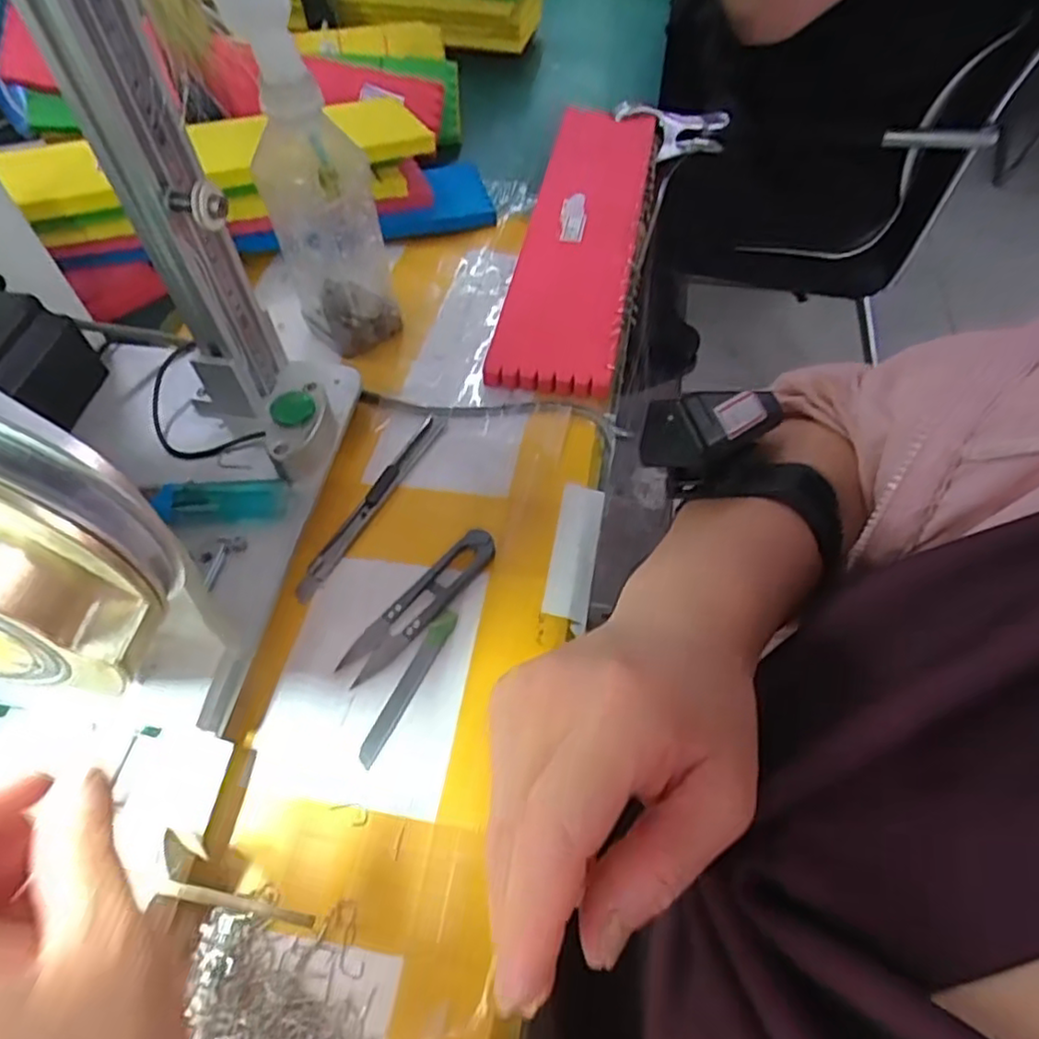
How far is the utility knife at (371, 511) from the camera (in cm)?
38.8
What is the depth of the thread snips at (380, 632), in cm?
34.7
